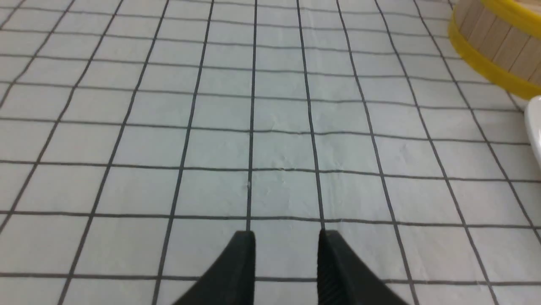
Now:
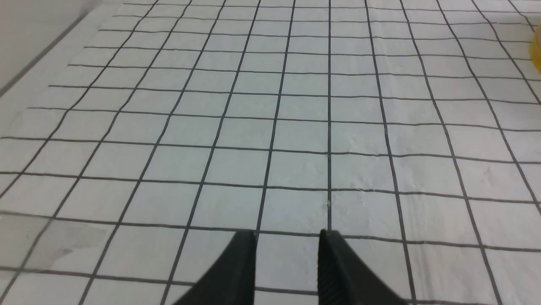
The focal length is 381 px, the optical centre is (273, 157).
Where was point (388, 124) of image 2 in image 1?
[311, 101]
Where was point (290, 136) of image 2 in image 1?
[211, 113]
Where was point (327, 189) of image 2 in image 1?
[248, 169]
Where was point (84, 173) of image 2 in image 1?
out of view
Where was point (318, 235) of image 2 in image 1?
[236, 218]
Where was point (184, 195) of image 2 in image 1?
[89, 179]
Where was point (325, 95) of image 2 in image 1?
[250, 69]
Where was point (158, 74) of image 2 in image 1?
[62, 40]
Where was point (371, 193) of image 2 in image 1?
[292, 172]
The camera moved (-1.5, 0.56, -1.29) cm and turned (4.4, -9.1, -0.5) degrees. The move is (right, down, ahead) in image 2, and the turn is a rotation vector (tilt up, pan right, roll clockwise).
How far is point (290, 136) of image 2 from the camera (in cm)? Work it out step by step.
In image 1: (211, 113)
Lens distortion: small
With the camera's turn undone = (211, 113) rotated by (-4.4, 9.1, 0.5) degrees = (273, 143)
Disparity in x = 273 - 290 = -17 px
Pixels from centre = 273 - 273 = 0 px
Depth = (focal length · move right - pixels from centre · move ahead) / disparity = (381 · (-1.5) - 0 · (-1.29)) / (-17) = (-571.5 - 0) / (-17) = -571.5 / (-17) = 33.6 cm
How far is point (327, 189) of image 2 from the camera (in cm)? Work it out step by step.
In image 1: (248, 169)
Lens distortion: small
With the camera's turn undone = (248, 169) rotated by (-4.4, 9.1, 0.5) degrees = (308, 199)
Disparity in x = 308 - 327 = -19 px
Pixels from centre = 308 - 273 = 35 px
Depth = (focal length · move right - pixels from centre · move ahead) / disparity = (381 · (-1.5) - 35 · (-1.29)) / (-19) = (-571.5 - (-45.15)) / (-19) = -526.35 / (-19) = 27.7 cm
